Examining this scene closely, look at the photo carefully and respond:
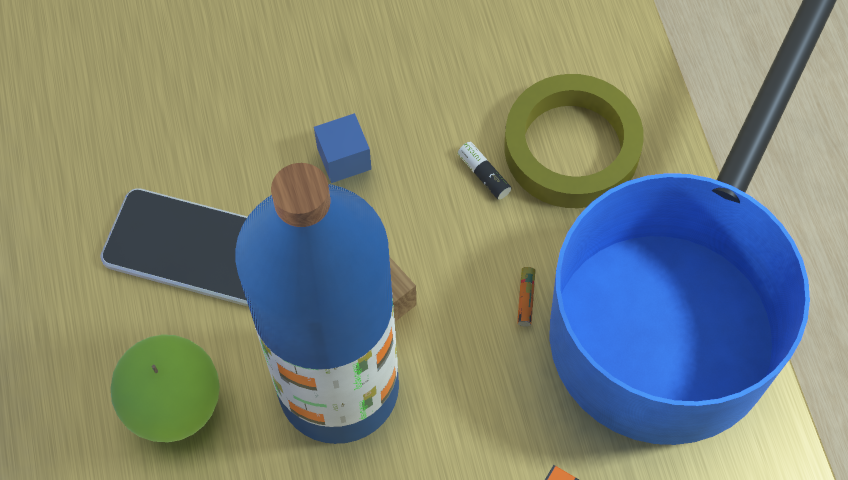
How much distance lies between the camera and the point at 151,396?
3.073ft

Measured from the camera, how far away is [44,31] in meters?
1.141

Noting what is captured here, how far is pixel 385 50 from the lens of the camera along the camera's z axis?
1.130 meters

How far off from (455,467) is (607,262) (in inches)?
7.64

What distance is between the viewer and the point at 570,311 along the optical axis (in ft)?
3.370

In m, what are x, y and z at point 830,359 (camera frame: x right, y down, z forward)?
(0.515, 0.152, 1.766)

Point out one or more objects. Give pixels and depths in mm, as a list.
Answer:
- battery [484, 170]: 1066 mm

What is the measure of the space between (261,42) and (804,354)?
0.936 meters

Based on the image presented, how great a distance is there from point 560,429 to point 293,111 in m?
0.331

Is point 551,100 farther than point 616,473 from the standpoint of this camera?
Yes

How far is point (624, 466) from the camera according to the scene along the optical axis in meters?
0.981

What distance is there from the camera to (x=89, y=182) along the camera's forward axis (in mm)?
1081

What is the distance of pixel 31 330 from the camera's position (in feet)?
3.376

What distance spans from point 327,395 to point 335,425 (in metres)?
0.063

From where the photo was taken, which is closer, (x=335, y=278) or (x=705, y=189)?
(x=335, y=278)

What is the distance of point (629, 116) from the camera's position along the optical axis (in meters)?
1.074

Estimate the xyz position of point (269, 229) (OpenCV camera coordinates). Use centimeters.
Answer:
(-8.4, -0.6, 75.5)

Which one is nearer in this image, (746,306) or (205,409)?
(205,409)
